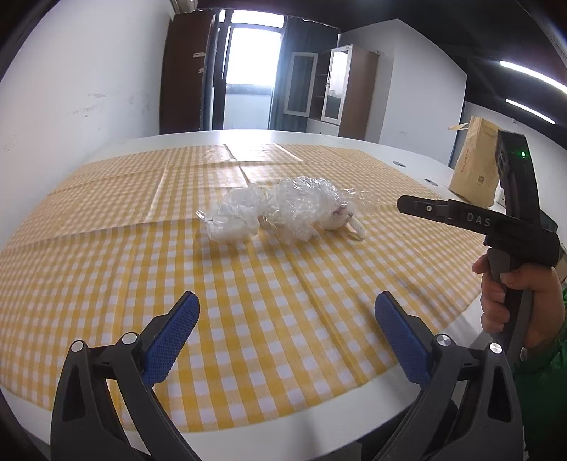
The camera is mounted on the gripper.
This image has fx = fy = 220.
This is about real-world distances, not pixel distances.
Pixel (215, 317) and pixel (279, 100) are 3.475 metres apart.
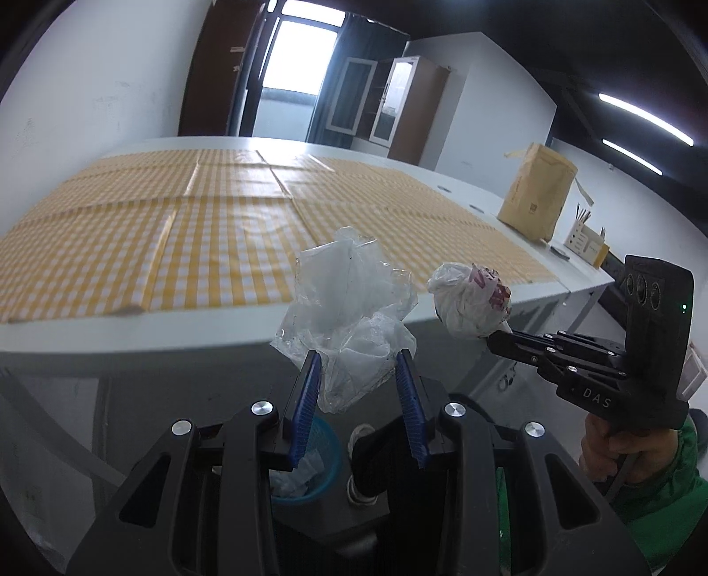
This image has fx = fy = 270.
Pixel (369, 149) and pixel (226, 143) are 2.348 metres apart.
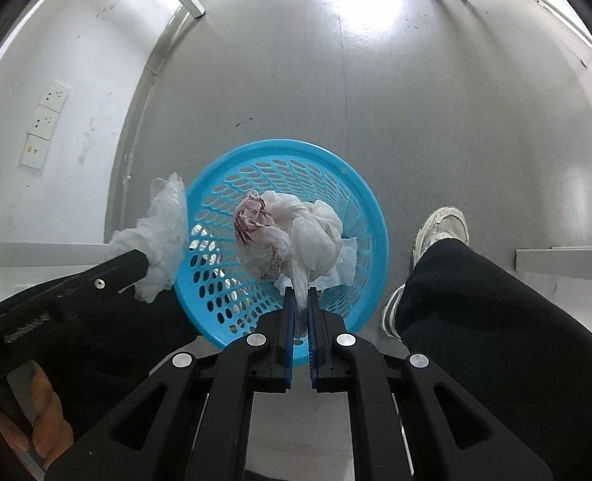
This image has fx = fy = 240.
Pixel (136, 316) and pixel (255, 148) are 0.261 metres apart.
